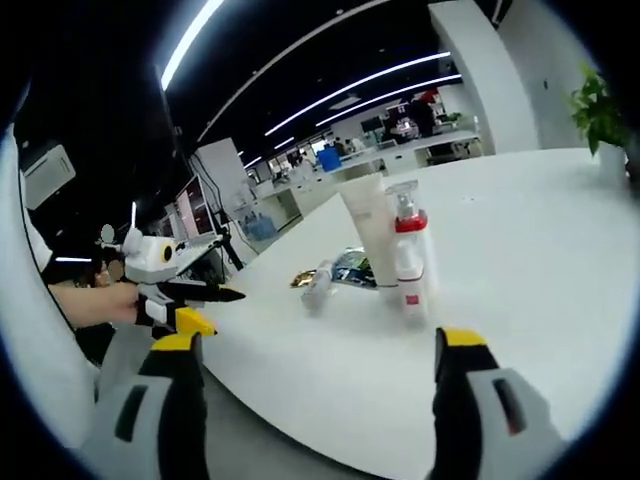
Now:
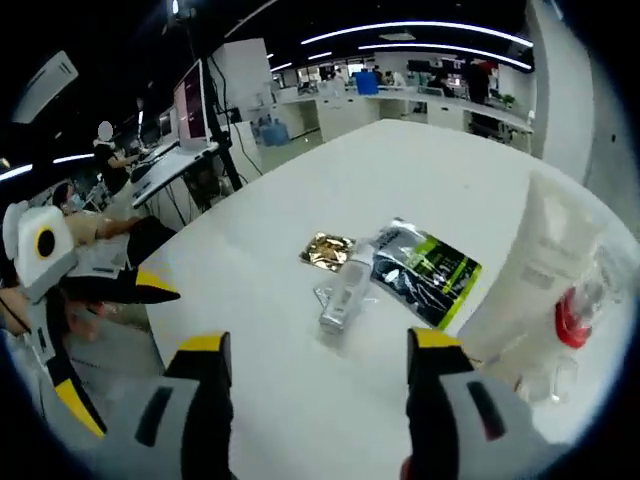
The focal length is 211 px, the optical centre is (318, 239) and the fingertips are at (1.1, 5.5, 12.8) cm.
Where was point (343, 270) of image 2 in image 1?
[313, 277]
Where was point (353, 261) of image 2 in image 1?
[318, 271]
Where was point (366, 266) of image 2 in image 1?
[325, 271]
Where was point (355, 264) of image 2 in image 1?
[319, 272]
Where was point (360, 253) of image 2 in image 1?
[321, 267]
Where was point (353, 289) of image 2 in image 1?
[318, 281]
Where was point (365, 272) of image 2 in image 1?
[324, 274]
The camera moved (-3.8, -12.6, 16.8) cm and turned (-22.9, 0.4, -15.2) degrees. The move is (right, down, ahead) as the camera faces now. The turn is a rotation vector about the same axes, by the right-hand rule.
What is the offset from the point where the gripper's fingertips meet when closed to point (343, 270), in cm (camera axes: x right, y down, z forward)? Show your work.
Same point in image 1: (313, 277)
Lens distortion: small
Without the rotation = (313, 277) rotated by (22.9, -0.4, 15.2) degrees = (313, 190)
Shift in y = 190 − 270 = -80 px
Pixels from centre = 190 − 239 = -49 px
Depth = (focal length × move down − pixels from centre × move ahead) / shift = (211 × (-12.6) − (-49) × 16.8) / (-80) = (-2658.6 − (-823.2)) / (-80) = -1835.4 / (-80) = 22.9 cm
Right of the camera = (x − centre x) × depth / focal length = (343 − 318) × 22.9 / 211 = 2.7 cm
Down from the camera = (y − centre y) × depth / focal length = (270 − 239) × 22.9 / 211 = 3.4 cm
From the fingertips = (right, down, depth) − fingertips = (2.7, 3.4, 22.9) − (1.1, 5.5, 12.8) = (1.6, -2.1, 10.1) cm
If I closed now, would that point be between the fingertips? no
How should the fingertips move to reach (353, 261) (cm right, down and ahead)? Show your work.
Same point in image 1: (318, 271)
Lens distortion: small
Without the rotation = (318, 271) rotated by (22.9, -0.4, 15.2) degrees = (319, 185)
Shift in y = 185 − 261 = -76 px
Pixels from centre = 185 − 239 = -54 px
Depth = (focal length × move down − pixels from centre × move ahead) / shift = (211 × (-12.6) − (-54) × 16.8) / (-76) = (-2658.6 − (-907.2)) / (-76) = -1751.4 / (-76) = 23.0 cm
Right of the camera = (x − centre x) × depth / focal length = (353 − 318) × 23.0 / 211 = 3.8 cm
Down from the camera = (y − centre y) × depth / focal length = (261 − 239) × 23.0 / 211 = 2.4 cm
From the fingertips = (right, down, depth) − fingertips = (3.8, 2.4, 23.0) − (1.1, 5.5, 12.8) = (2.7, -3.1, 10.2) cm
If I closed now, would that point be between the fingertips? no
